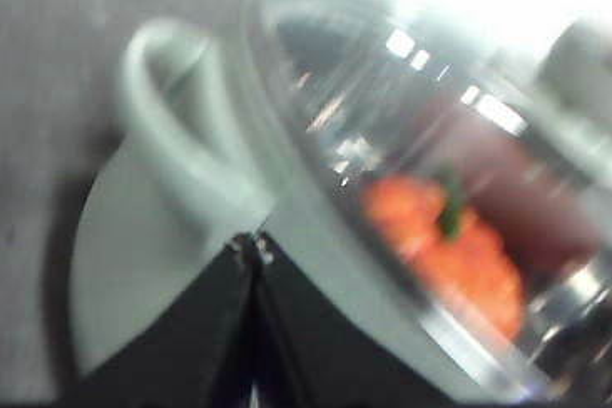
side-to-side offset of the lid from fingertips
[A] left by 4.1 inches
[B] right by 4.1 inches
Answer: [B]
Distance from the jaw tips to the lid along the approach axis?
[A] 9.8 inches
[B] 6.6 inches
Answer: [B]
